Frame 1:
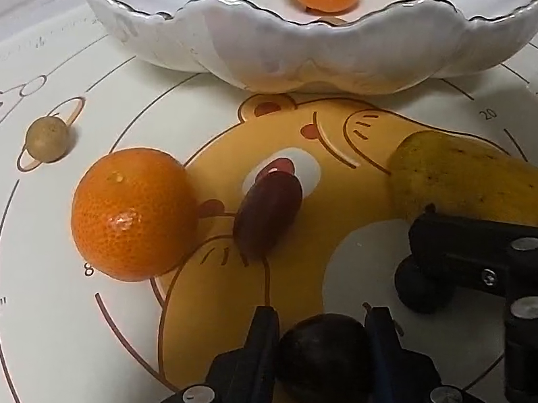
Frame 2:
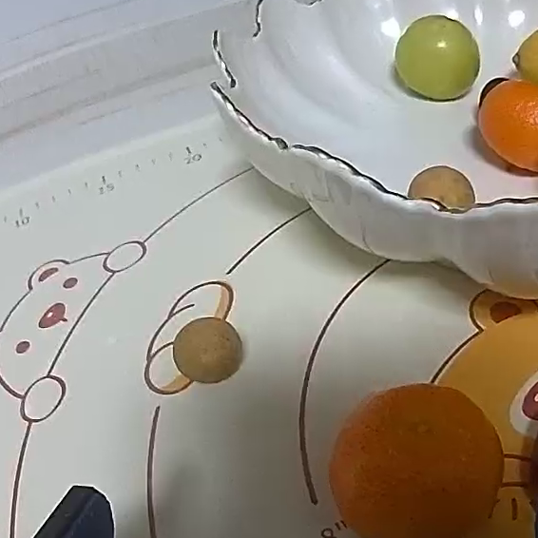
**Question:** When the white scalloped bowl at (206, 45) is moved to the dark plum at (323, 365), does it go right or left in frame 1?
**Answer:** right

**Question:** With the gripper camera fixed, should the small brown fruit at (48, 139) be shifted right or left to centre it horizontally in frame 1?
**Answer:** right

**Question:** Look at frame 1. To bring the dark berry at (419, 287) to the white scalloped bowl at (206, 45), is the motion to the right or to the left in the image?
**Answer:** left

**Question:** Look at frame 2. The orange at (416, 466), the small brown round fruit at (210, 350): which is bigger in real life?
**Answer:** orange

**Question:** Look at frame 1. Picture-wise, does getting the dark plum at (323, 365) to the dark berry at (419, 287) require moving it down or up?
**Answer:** up

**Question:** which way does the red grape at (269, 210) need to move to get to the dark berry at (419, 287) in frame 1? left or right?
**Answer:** right

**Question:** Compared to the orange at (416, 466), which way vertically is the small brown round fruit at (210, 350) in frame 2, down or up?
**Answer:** up

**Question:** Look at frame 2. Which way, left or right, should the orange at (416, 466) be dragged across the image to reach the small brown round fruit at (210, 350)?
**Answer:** left

